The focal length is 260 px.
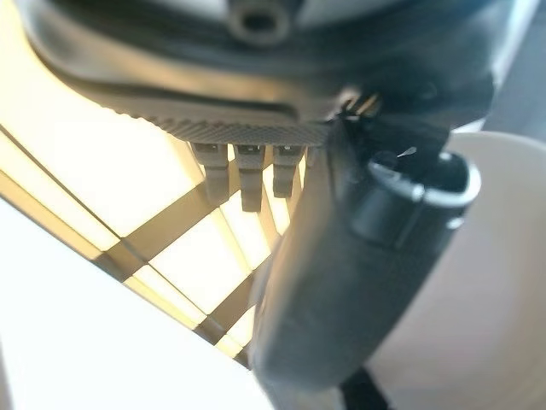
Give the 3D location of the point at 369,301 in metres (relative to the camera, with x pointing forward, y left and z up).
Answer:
(0.062, -0.020, -0.020)

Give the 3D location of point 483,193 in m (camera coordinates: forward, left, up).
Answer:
(0.227, -0.172, 0.020)

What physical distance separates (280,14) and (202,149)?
78mm

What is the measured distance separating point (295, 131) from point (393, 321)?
54 mm

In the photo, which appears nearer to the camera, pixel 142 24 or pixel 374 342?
pixel 142 24

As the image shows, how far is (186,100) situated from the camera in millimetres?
57

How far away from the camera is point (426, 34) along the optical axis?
0.042 m

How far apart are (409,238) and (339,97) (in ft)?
0.106

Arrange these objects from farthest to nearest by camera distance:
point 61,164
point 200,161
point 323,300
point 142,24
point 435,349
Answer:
point 61,164
point 435,349
point 200,161
point 323,300
point 142,24

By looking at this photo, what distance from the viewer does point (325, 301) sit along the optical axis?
0.209ft

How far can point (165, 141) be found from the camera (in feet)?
1.710

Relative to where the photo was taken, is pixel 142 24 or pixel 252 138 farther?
pixel 252 138

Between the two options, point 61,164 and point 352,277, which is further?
point 61,164

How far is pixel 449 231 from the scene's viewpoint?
5.3 centimetres

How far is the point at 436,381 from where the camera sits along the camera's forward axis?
197 millimetres

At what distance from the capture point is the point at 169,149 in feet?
1.745

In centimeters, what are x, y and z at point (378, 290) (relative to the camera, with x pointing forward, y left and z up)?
(6.0, -2.1, -1.7)

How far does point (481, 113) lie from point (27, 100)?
54.6cm

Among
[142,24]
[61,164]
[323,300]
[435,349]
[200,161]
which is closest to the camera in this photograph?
[142,24]

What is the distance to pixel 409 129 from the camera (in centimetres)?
5.5

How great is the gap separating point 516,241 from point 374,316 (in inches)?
9.14

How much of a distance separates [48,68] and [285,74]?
0.156 feet

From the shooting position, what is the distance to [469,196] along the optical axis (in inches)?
2.00
